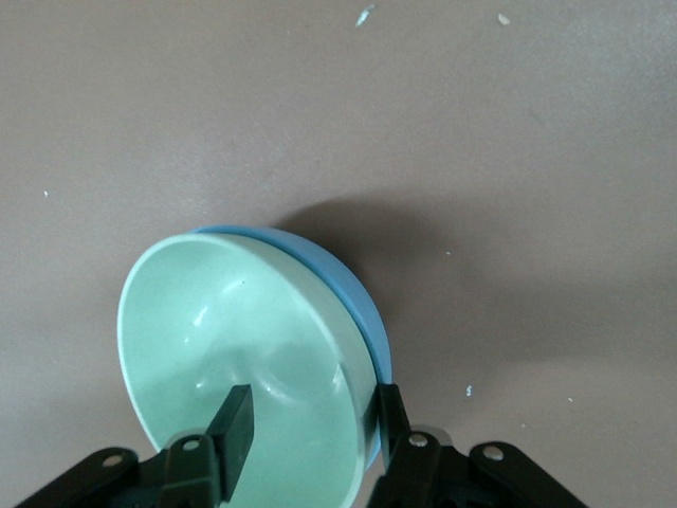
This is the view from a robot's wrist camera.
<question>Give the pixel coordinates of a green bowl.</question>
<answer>(x=222, y=349)</answer>
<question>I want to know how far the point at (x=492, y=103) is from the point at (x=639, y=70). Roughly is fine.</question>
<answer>~5 cm</answer>
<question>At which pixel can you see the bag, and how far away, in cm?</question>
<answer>I can't spot any bag.</answer>
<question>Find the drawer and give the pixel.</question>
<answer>I can't see the drawer here.</answer>
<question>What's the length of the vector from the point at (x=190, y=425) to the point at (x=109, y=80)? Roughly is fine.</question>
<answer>Best guess: 20 cm.</answer>
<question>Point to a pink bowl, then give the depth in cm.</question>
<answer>No pink bowl in view, so I can't say.</answer>
